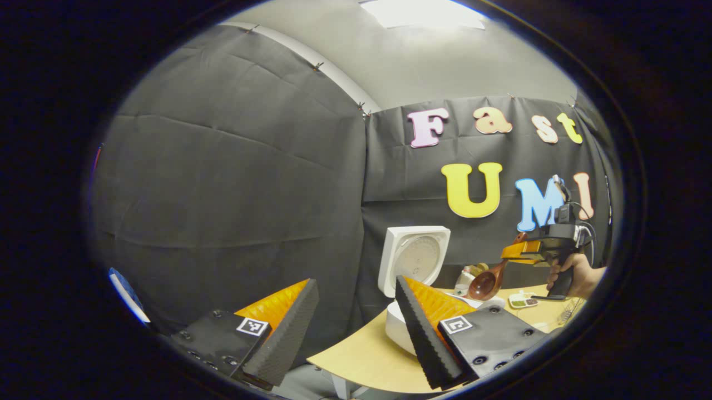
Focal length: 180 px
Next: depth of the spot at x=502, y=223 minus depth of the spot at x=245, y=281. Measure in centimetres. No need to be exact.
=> about 22 cm
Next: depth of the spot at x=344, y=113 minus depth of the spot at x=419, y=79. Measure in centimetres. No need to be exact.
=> about -82 cm
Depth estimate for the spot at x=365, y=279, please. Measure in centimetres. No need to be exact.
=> about 107 cm
